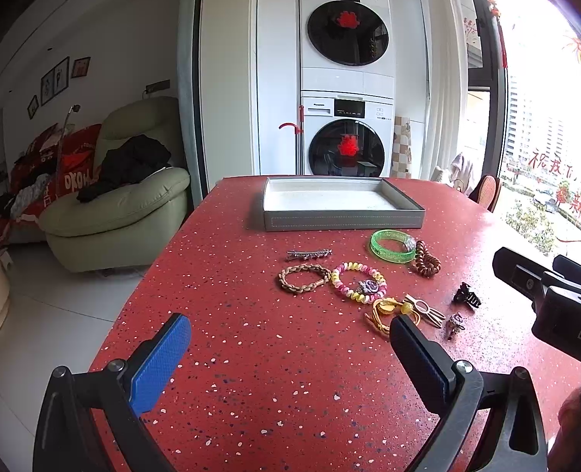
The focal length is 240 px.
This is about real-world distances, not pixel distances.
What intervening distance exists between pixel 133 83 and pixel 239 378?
8.186 feet

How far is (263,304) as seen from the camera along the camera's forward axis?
0.245 meters

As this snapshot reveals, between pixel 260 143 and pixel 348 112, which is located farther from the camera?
pixel 260 143

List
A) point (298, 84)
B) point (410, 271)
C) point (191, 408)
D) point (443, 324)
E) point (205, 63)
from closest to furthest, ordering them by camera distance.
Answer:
point (191, 408) → point (443, 324) → point (410, 271) → point (205, 63) → point (298, 84)

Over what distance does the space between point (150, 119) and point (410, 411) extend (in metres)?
1.805

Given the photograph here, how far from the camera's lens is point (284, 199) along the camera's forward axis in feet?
1.688

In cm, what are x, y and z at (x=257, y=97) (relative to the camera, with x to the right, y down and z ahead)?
(-19.7, -85.3, 126.7)

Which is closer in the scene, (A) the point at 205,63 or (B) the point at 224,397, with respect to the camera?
(B) the point at 224,397

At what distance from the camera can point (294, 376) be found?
6.64 inches

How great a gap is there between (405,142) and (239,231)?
149.1 cm

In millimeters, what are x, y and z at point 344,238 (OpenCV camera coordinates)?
(84, 4, 366)

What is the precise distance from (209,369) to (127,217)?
1004 mm

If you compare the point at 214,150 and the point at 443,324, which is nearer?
the point at 443,324

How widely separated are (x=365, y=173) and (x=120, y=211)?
1.430 m

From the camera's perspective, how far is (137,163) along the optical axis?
3.566 ft

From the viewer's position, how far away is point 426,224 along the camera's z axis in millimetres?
415

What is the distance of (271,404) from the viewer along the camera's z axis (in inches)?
5.74

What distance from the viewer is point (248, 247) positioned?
348 millimetres

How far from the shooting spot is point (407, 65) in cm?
122.1

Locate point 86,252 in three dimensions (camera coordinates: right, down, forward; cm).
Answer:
(-107.8, 7.3, 91.0)

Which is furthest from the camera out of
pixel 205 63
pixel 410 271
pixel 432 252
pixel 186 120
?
pixel 186 120

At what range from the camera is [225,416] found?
5.31 inches

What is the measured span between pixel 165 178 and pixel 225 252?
0.854 m
